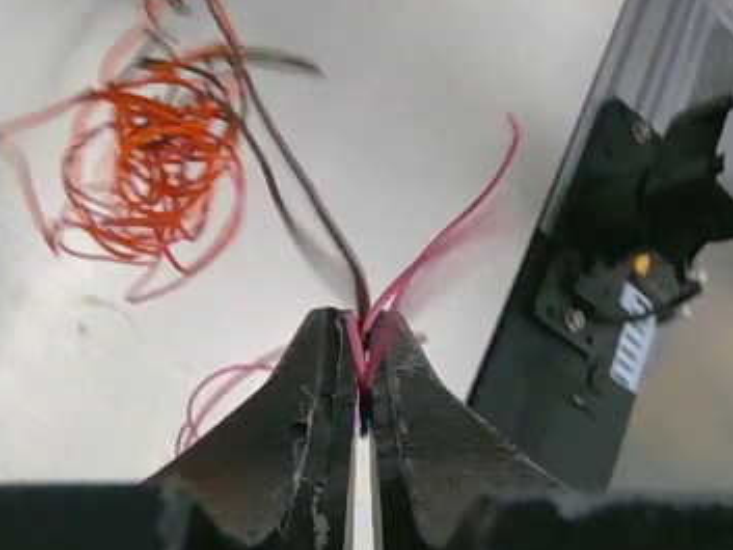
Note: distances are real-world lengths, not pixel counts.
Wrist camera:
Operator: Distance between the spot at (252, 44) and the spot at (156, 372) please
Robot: 0.201 metres
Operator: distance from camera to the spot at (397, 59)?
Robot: 0.589 metres
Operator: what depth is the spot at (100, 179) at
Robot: 0.479 metres
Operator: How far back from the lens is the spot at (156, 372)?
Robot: 0.484 metres
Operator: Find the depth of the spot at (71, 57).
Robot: 0.478 metres
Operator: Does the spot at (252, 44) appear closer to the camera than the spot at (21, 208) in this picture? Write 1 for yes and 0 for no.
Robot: 0
